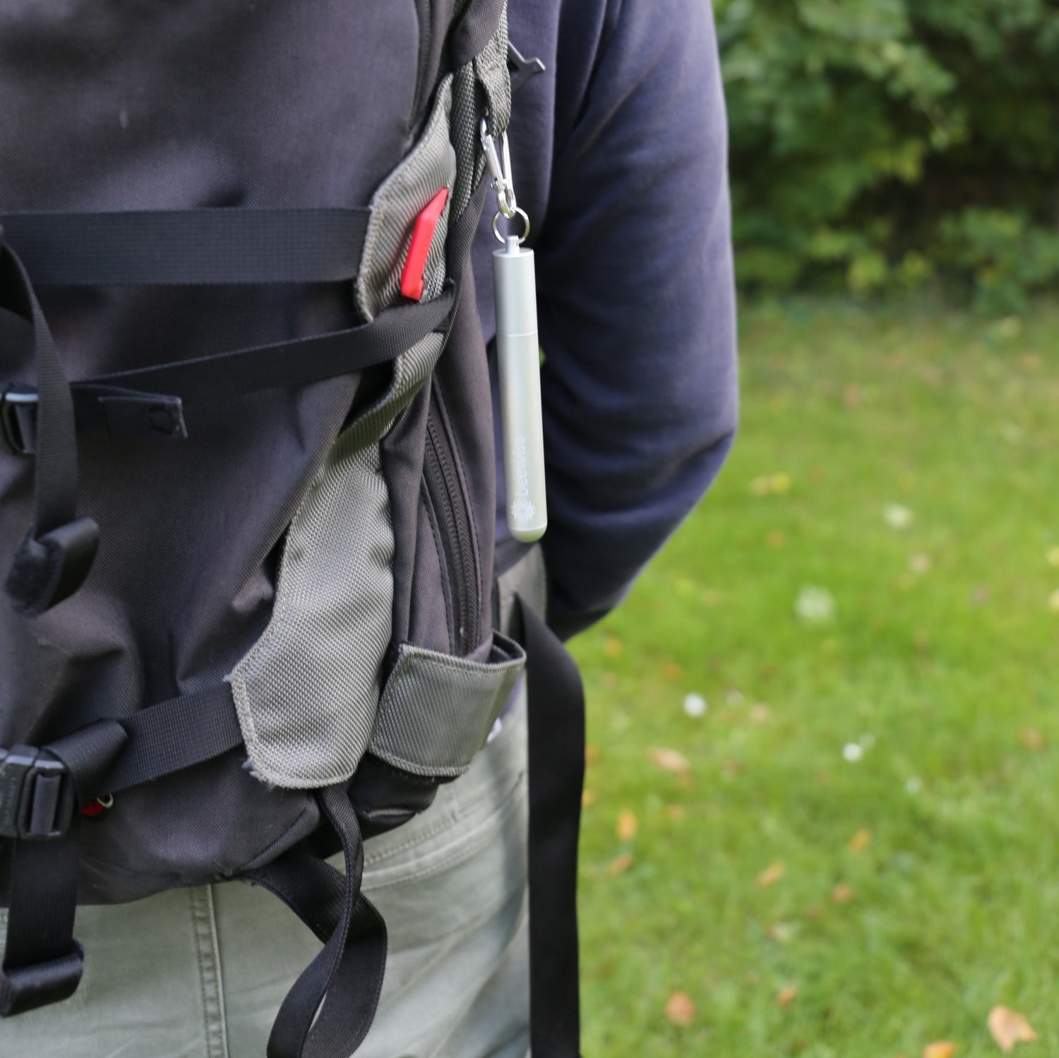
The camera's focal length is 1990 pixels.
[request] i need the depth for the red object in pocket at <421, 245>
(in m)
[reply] I'd estimate 0.863 meters.
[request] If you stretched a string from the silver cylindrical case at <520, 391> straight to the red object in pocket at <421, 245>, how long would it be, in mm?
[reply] Somewhere around 116 millimeters.
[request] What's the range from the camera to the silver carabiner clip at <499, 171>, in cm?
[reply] 91.2 centimeters.
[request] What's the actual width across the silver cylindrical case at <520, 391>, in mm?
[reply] Around 18 millimeters, I'd say.
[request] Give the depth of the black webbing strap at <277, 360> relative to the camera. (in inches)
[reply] It's about 33.4 inches away.
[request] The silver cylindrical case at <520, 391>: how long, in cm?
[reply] Estimated 14.5 centimeters.
